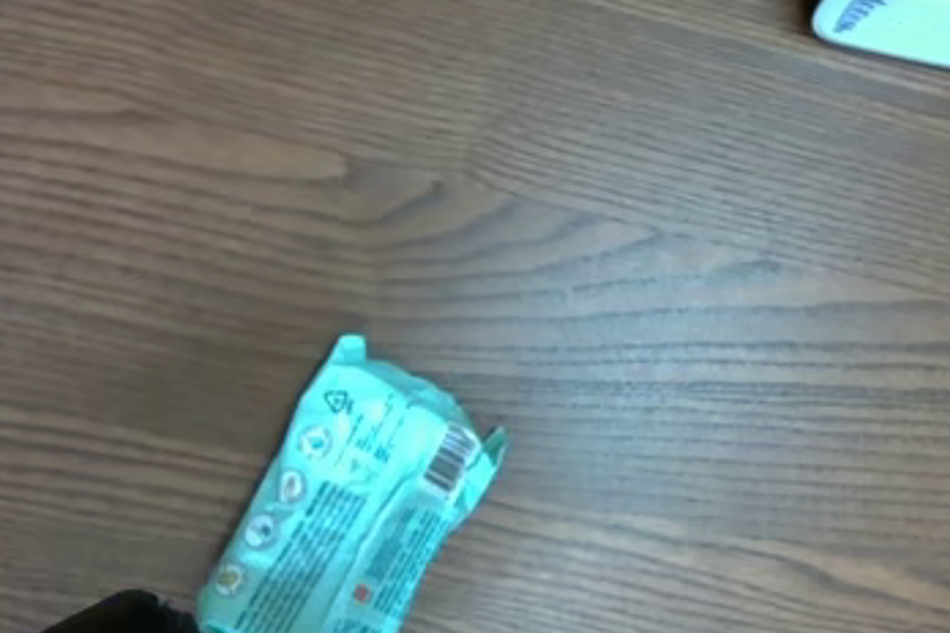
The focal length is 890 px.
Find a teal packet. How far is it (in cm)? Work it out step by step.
Position in the image: (386, 465)
Edges: (264, 477), (424, 570)
Apparent size = sqrt((424 - 264)^2 + (570 - 477)^2) = 185 px
True size ≈ 6.8 cm
Distance from the camera = focal length * true size / apparent size = 890 * 6.8 / 185 = 32.7 cm
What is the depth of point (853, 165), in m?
0.393
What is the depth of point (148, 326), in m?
0.340
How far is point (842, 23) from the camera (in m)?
0.373
